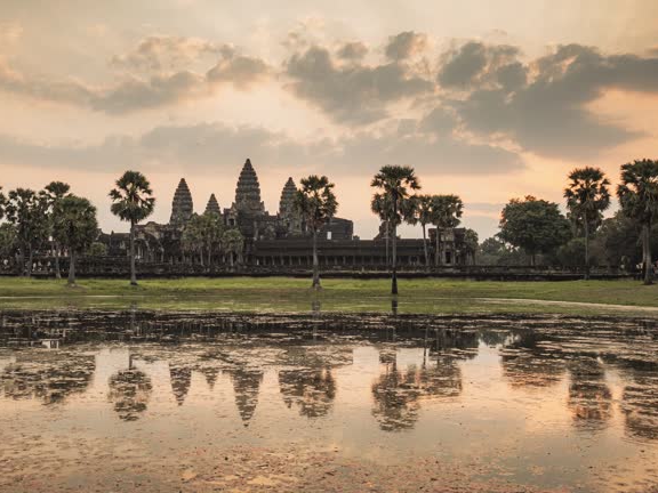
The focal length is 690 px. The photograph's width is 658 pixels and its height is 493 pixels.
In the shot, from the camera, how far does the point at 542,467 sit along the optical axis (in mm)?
8079

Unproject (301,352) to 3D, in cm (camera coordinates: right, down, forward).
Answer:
(-74, 279, 1813)

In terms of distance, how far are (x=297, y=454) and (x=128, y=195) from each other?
7025 cm

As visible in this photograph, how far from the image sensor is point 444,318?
3107 cm

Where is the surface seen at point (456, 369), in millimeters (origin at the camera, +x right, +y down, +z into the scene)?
(2840, 2750, 15581)

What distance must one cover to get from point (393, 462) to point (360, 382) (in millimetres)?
5458

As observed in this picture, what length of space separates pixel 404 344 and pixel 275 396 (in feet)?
29.5

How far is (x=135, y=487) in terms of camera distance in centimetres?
699

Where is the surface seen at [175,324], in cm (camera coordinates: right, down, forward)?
(-594, 303, 2627)

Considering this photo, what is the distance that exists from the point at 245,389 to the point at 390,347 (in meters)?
7.64

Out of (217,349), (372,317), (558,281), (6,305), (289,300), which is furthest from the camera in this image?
(558,281)

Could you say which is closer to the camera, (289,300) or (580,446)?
(580,446)

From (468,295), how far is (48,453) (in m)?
52.8

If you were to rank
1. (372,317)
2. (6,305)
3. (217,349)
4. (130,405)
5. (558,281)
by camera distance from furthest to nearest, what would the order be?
(558,281)
(6,305)
(372,317)
(217,349)
(130,405)

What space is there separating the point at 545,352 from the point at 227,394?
10231 millimetres

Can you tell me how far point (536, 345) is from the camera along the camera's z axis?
2062 centimetres

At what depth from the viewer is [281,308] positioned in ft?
125

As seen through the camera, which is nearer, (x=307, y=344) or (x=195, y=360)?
(x=195, y=360)

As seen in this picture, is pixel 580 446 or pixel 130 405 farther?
pixel 130 405

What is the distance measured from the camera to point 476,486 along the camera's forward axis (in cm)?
729

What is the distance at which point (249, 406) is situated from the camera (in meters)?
11.1

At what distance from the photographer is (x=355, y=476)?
298 inches

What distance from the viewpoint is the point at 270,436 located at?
9.22 meters
